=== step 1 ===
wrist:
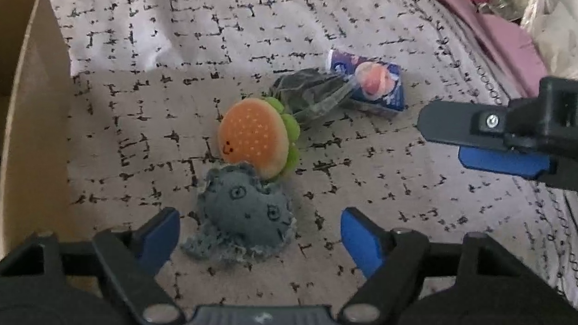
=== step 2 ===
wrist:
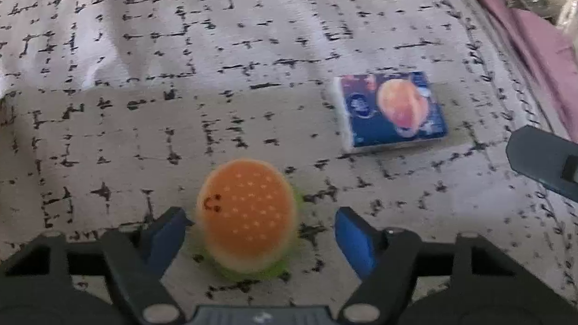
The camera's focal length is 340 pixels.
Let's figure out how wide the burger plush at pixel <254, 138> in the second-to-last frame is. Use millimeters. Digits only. 55
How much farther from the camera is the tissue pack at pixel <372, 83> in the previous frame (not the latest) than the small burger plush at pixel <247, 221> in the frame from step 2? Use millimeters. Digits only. 134
